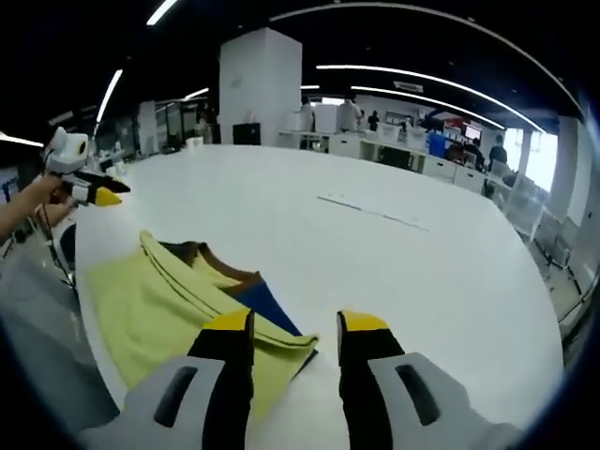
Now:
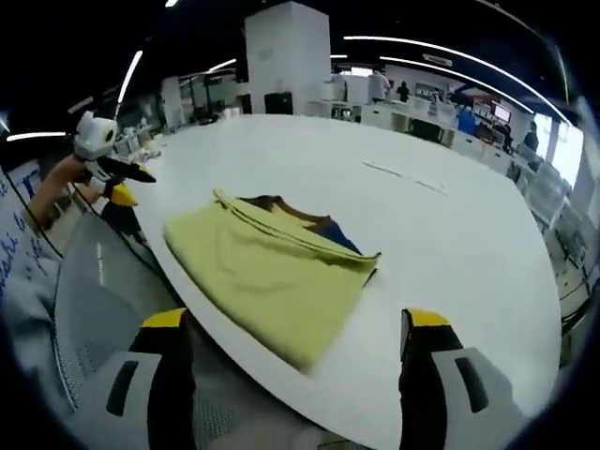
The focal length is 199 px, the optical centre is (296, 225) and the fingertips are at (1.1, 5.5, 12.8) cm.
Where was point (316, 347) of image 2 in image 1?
out of view
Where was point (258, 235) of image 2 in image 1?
[169, 295]
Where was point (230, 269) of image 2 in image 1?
[136, 334]
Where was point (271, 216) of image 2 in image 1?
[188, 270]
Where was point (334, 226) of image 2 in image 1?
[262, 286]
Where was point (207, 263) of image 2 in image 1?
[117, 325]
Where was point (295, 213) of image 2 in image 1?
[220, 266]
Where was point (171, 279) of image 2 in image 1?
[88, 337]
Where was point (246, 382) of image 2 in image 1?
out of view
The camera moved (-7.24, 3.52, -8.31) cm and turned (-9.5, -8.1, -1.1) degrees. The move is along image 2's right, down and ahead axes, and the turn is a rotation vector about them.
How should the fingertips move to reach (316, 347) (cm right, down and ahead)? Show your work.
In image 1: out of view, so can't triangulate
Depth ≈ 18.7 cm
Right of the camera ≈ 2.2 cm
Down from the camera ≈ 13.4 cm
Offset = (right, down, depth) - fingertips = (2.2, 13.4, 18.7) - (1.1, 5.5, 12.8) = (1.1, 7.9, 5.9) cm
Between the fingers? no
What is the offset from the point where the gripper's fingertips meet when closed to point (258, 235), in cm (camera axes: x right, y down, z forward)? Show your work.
In image 1: (169, 295)
Lens distortion: too large to triangulate
Depth ≈ 32.7 cm
Right of the camera = (x - centre x) × depth / focal length = (258 - 296) × 32.7 / 199 = -6.2 cm
Down from the camera = (y - centre y) × depth / focal length = (235 - 225) × 32.7 / 199 = 1.6 cm
Offset = (right, down, depth) - fingertips = (-6.2, 1.6, 32.7) - (1.1, 5.5, 12.8) = (-7.3, -3.9, 19.9) cm
Between the fingers? no
